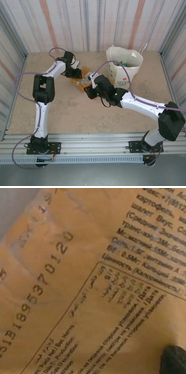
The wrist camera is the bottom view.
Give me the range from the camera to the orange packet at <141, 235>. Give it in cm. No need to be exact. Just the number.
8
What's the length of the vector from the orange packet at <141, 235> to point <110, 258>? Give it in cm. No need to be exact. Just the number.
1
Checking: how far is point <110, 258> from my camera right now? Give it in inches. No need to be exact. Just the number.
3
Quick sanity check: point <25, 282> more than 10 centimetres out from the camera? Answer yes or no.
no
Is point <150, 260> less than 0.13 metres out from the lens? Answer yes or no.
yes
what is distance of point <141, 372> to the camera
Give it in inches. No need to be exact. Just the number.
4
